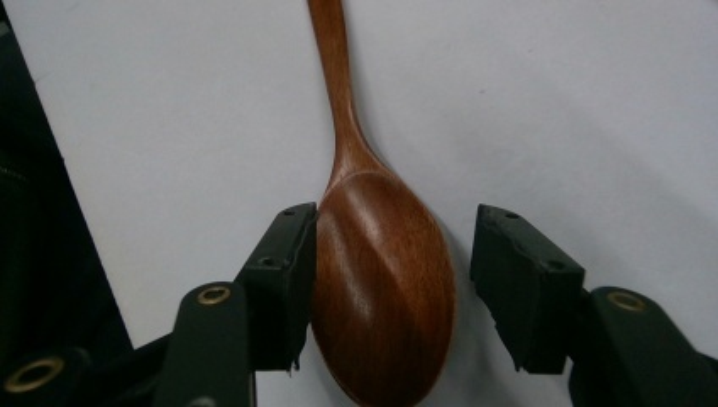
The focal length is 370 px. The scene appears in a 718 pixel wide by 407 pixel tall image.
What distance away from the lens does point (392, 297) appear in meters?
0.083

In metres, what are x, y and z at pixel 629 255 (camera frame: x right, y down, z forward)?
(0.078, 0.015, 0.106)

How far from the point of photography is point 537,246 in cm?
7.2

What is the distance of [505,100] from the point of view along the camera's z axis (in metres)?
0.131

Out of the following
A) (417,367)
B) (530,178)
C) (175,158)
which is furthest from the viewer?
(175,158)

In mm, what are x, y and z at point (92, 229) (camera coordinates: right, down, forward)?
(-99, 10, 136)

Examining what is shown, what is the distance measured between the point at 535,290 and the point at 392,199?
40mm

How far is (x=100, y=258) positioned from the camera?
5.16 inches

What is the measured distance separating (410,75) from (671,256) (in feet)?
0.333

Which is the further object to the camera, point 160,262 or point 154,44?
point 154,44

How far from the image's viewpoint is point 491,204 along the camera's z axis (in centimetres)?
11.8

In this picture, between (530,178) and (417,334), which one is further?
(530,178)

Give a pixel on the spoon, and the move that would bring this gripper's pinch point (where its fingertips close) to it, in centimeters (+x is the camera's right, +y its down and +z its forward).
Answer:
(378, 255), offset (-0.4, 0.5, -2.7)

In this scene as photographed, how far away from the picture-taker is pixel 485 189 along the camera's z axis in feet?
0.394

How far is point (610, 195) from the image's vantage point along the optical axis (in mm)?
113

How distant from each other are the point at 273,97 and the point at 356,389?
0.365 ft

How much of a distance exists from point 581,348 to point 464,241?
0.052 meters

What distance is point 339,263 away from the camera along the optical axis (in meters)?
0.088
